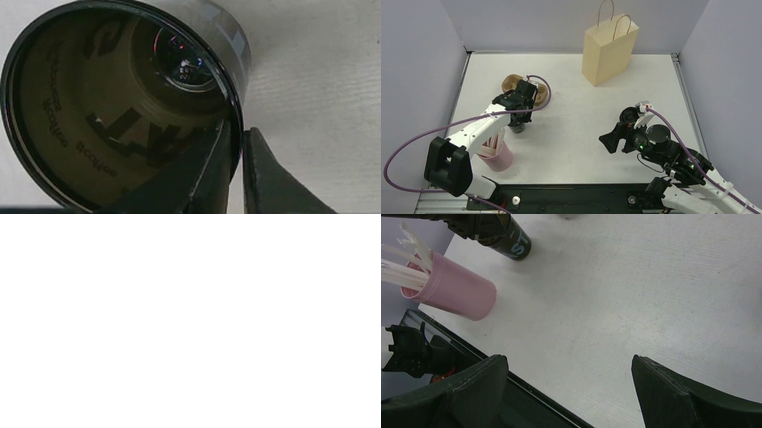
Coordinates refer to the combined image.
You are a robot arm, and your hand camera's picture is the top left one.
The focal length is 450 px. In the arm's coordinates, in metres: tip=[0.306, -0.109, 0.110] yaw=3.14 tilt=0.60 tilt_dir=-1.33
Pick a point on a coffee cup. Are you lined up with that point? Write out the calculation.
Coffee cup: at (94, 89)
Going straight down, the gripper lands at: (241, 123)
Offset right in the image ≈ -0.076 m
Offset up in the image ≈ -0.004 m
Image right, in the arm's axes = (cos(yaw), sin(yaw)) = (cos(3.14), sin(3.14)) = (-1.000, 0.002)
Image up, in the arm's axes = (-sin(yaw), cos(yaw)) = (-0.002, -1.000)
Move = offset right × image right + offset up × image up = -0.076 × (-1.000, 0.002) + (-0.004) × (-0.002, -1.000) = (0.076, 0.004) m
Target = tip + move = (0.306, -0.109) + (0.076, 0.004) = (0.382, -0.105) m
Length of the move = √(0.076² + 0.004²) = 0.076 m
Lined up (within 0.02 m)? 0.076 ≥ 0.02, so no
